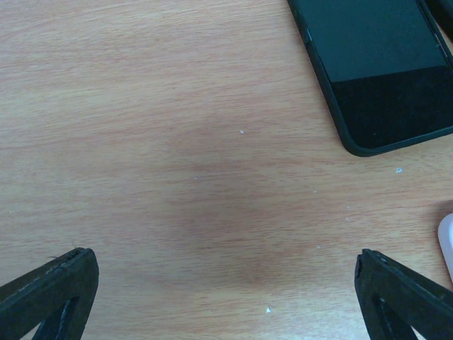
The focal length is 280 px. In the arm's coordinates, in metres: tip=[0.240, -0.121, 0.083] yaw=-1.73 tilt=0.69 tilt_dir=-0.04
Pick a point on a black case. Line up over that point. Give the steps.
Black case: at (351, 146)
Going straight down, the gripper lands at: (239, 251)
Offset right in the picture ≈ 0.068 m
Offset up in the picture ≈ 0.063 m
Picture right, in the arm's axes = (cos(yaw), sin(yaw)) = (cos(-1.73), sin(-1.73)) = (-0.159, -0.987)
Picture up, in the arm's axes = (-sin(yaw), cos(yaw)) = (0.987, -0.159)
Move = offset right × picture right + offset up × picture up = 0.068 × (-0.159, -0.987) + 0.063 × (0.987, -0.159) = (0.051, -0.077) m
Goal = tip + move = (0.240, -0.121) + (0.051, -0.077) = (0.291, -0.198) m
Distance to move = √(0.051² + (-0.077)²) = 0.092 m
Already lined up (within 0.02 m)? 0.092 ≥ 0.02, so no
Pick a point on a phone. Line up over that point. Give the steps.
Phone: at (381, 58)
Going straight down, the gripper lands at: (239, 251)
Offset right in the picture ≈ 0.090 m
Offset up in the picture ≈ 0.119 m
Picture right, in the arm's axes = (cos(yaw), sin(yaw)) = (cos(-1.73), sin(-1.73)) = (-0.159, -0.987)
Picture up, in the arm's axes = (-sin(yaw), cos(yaw)) = (0.987, -0.159)
Move = offset right × picture right + offset up × picture up = 0.090 × (-0.159, -0.987) + 0.119 × (0.987, -0.159) = (0.103, -0.108) m
Goal = tip + move = (0.240, -0.121) + (0.103, -0.108) = (0.343, -0.229) m
Distance to move = √(0.103² + (-0.108)²) = 0.149 m
Already lined up (within 0.02 m)? 0.149 ≥ 0.02, so no
